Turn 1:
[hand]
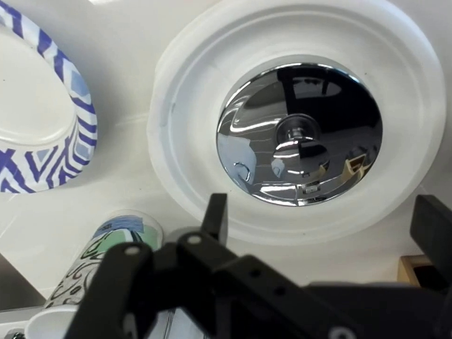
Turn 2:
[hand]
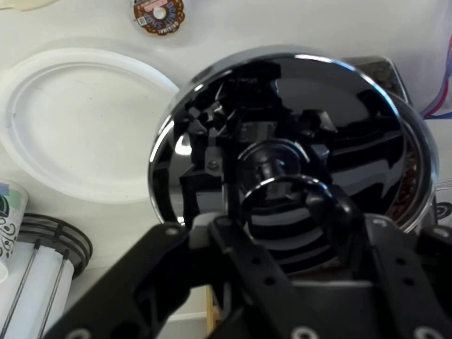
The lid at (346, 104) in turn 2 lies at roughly 17.2 cm from the camera.
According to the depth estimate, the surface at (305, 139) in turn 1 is 26.8 cm from the camera.
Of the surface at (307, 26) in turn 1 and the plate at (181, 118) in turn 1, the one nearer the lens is the surface at (307, 26) in turn 1.
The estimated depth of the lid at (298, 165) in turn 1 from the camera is 28.2 cm.
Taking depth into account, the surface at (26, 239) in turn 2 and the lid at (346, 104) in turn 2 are 49.5 cm apart.
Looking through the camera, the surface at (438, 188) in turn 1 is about 29.8 cm away.
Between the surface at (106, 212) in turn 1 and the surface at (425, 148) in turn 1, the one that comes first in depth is the surface at (425, 148) in turn 1.
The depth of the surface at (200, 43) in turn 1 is 22.7 cm.
